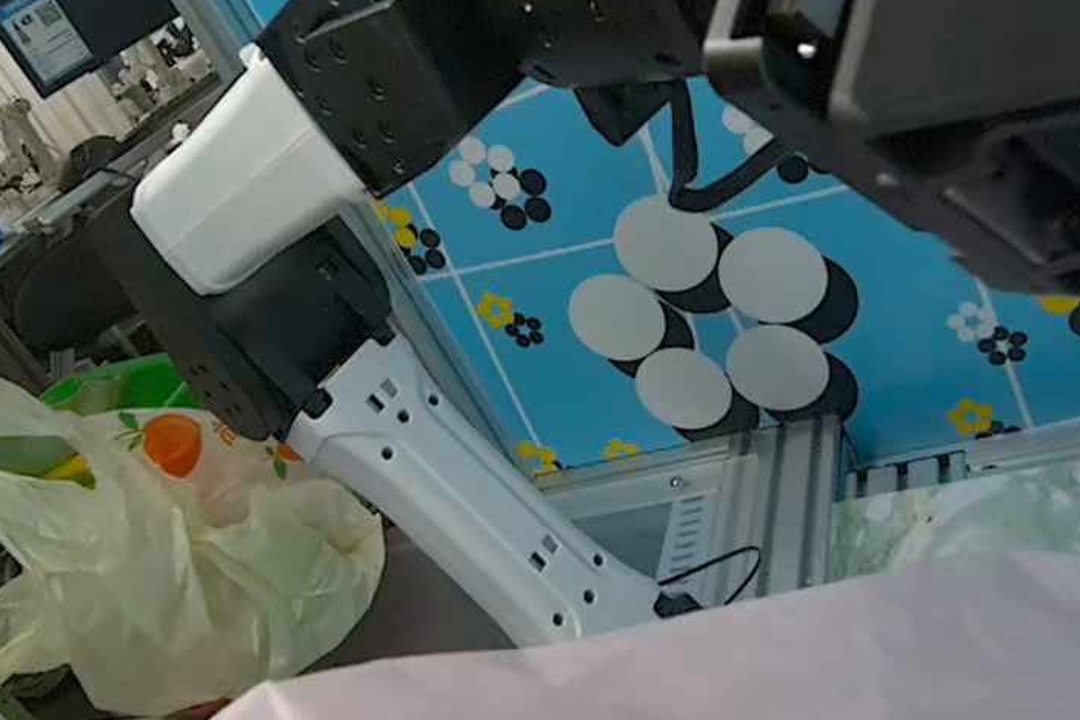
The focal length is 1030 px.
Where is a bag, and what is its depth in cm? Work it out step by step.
Position in the image: (205, 563)
Opposite edges: (120, 712), (161, 406)
Size in pixels = √((161 - 120)² + (712 - 406)²) = 309 px
Actual size ≈ 22.6 cm
Depth = focal length · actual size / size in pixels = 1030 · 22.6 / 309 = 75.3 cm
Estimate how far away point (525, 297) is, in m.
0.817
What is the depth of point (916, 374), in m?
0.755
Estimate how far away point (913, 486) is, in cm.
73.2
